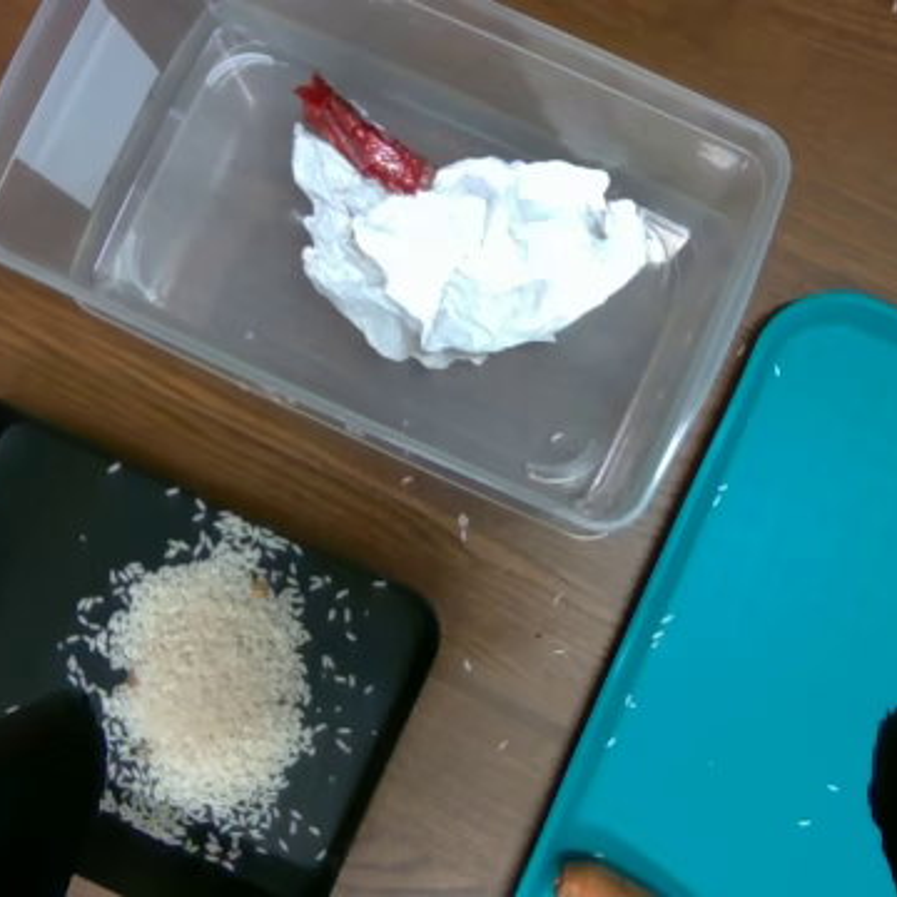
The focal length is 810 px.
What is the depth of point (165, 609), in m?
0.417
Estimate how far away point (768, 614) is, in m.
0.420
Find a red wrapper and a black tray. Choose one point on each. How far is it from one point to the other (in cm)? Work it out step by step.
Red wrapper: pixel (379, 158), depth ~ 39.2 cm
Black tray: pixel (21, 519), depth ~ 42.3 cm
Difference across the image ~ 26.2 cm
Depth difference = 42.3 - 39.2 = 3.1 cm
Distance = sqrt(difference across the image**2 + depth difference**2) = sqrt(26.2**2 + 3.1**2) = 26.4 cm
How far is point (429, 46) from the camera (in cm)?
39.1
